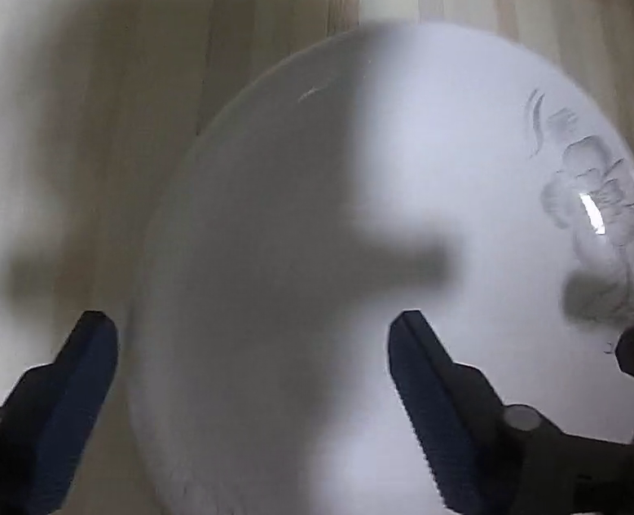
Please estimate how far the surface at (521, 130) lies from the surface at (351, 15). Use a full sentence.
The surface at (521, 130) and the surface at (351, 15) are 7.8 centimetres apart.
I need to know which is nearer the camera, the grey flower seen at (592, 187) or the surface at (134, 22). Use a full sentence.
Between the grey flower seen at (592, 187) and the surface at (134, 22), the lens is nearest to the surface at (134, 22).
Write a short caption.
A robot gripper hovers over a white dish decorated with grey flowers.
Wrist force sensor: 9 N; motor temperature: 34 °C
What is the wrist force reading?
The wrist force sensor reads 9 N.
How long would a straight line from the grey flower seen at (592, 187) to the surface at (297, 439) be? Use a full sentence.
Measured in 3D, the distance from the grey flower seen at (592, 187) to the surface at (297, 439) is 14.9 centimetres.
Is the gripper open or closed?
It is open.
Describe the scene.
A round, glossy white dish with a grey floral design on its right side sits on a surface with pale wood-like stripes. Dark gripper fingers reach in from the bottom of the view. Soft shadows fall across the dish and the surface.
